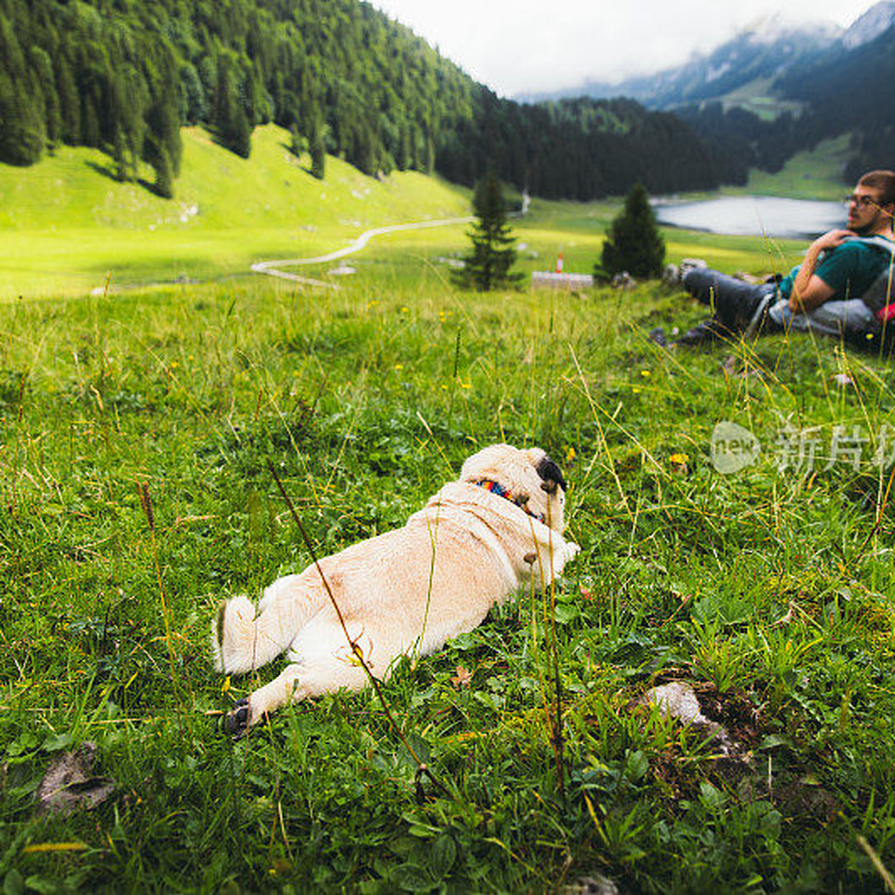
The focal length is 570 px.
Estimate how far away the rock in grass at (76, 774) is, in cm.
204.1
